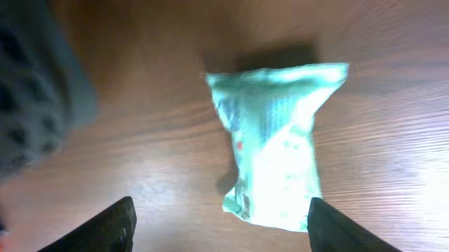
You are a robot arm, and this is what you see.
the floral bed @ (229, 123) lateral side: not in frame
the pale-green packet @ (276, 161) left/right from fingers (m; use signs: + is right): 0.033
